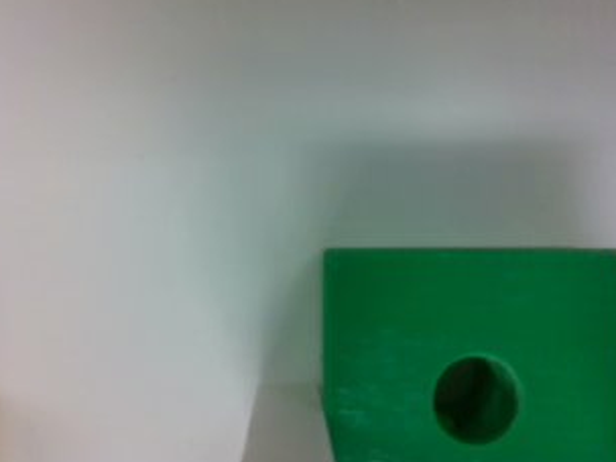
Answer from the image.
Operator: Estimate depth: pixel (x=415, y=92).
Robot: 6.0 in
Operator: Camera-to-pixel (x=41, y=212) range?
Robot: 6.0 in
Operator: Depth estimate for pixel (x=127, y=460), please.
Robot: 6.0 in
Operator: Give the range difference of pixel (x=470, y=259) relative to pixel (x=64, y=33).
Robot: -1.1 in
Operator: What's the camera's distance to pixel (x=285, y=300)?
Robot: 6.0 in
